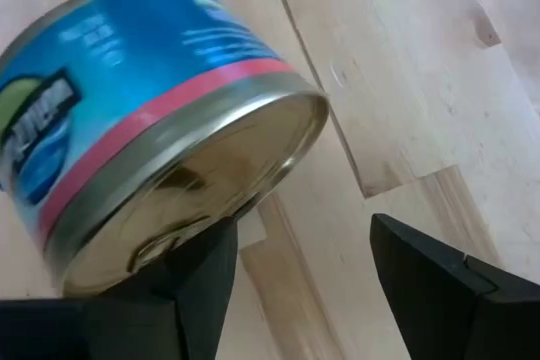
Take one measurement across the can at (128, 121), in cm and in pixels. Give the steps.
Real size ≈ 6.1 cm
Endpoints: (8, 193), (262, 43)
Size in pixels = sqrt((262 - 8)^2 + (193 - 43)^2) = 295 px
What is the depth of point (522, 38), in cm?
14.9
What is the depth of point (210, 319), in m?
0.079
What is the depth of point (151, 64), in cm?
6.0
